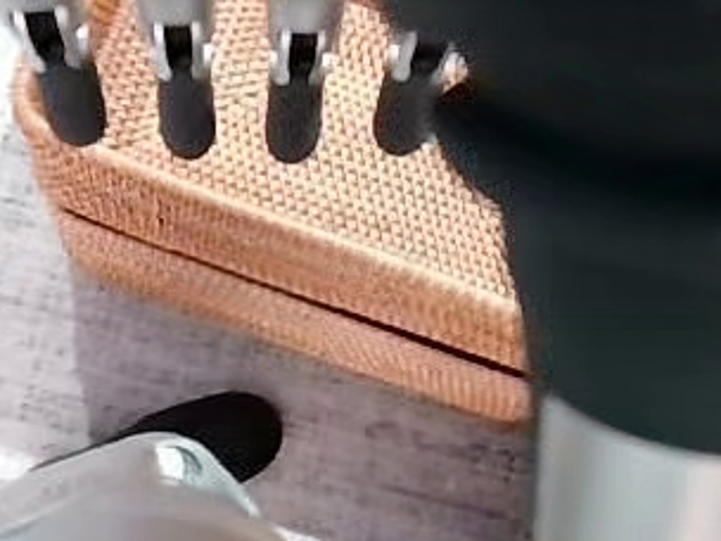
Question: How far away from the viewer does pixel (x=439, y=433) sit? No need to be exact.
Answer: That's 23 in.

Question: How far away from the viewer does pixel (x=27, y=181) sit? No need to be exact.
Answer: That's 23 in.

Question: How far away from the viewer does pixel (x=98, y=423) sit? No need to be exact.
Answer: That's 21 in.

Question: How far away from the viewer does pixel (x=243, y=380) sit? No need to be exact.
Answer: That's 22 in.

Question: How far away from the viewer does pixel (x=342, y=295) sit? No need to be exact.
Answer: That's 17 in.

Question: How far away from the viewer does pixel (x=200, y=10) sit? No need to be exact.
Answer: That's 6 in.

